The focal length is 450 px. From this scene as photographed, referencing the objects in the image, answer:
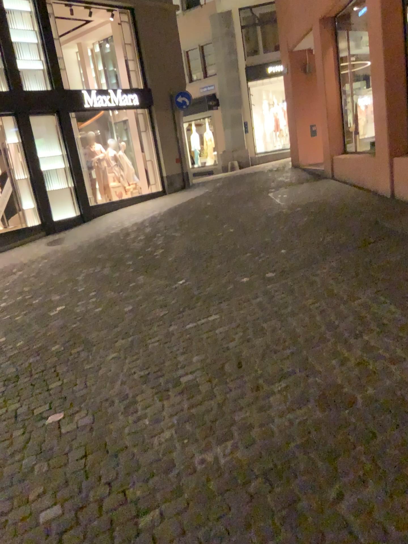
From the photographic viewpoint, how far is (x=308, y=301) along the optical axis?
3.66 metres

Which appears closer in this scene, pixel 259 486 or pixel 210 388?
pixel 259 486

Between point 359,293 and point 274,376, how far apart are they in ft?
4.15

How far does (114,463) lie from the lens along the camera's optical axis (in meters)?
2.25

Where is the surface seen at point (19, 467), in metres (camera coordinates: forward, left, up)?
(2.40, 0.98, -1.07)

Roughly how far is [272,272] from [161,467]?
273cm

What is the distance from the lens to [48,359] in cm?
386

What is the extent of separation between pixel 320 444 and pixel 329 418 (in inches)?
7.4

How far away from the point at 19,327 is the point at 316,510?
4103mm

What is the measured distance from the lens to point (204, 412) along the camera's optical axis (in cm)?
250

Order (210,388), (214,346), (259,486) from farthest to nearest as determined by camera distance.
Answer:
(214,346) > (210,388) > (259,486)

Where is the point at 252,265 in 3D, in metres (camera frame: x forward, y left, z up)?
(4.90, -0.54, 0.00)

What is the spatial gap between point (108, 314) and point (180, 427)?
7.99ft

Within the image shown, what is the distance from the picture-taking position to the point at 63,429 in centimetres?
269

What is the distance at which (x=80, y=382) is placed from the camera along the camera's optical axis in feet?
10.7

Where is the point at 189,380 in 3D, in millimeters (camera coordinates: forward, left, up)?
(2906, 89, -734)

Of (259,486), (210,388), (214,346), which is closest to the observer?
(259,486)

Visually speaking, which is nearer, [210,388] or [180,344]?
[210,388]

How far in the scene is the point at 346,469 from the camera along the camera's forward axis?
185cm

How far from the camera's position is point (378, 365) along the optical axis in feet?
8.30

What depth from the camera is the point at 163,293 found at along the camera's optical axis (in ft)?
15.9

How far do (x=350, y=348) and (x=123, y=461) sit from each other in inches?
58.7
